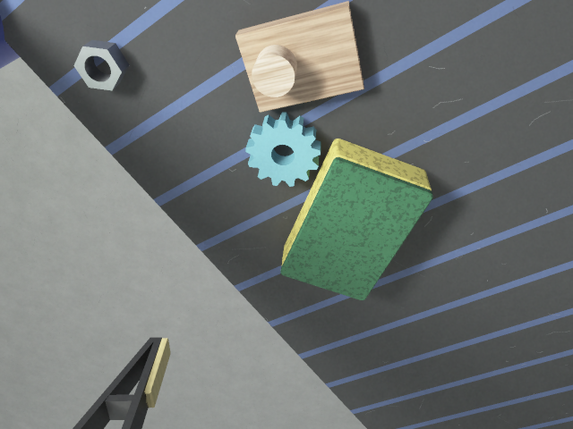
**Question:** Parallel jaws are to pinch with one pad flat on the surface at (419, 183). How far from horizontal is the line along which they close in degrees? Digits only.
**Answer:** 1

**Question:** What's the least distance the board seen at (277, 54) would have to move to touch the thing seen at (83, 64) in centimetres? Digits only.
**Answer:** 7.5

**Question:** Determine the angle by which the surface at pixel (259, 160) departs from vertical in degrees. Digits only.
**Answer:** 90

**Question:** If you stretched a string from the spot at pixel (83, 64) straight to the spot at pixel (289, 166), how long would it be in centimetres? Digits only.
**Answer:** 14.2

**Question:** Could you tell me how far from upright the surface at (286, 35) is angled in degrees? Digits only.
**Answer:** 90

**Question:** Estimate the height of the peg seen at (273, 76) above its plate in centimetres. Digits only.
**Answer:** 1.9

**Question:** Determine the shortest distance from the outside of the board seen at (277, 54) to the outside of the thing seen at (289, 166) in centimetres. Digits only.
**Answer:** 0.8

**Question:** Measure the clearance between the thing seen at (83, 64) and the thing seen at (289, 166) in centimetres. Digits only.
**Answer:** 8.7

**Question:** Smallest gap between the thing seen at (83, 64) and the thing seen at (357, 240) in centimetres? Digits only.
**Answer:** 13.9

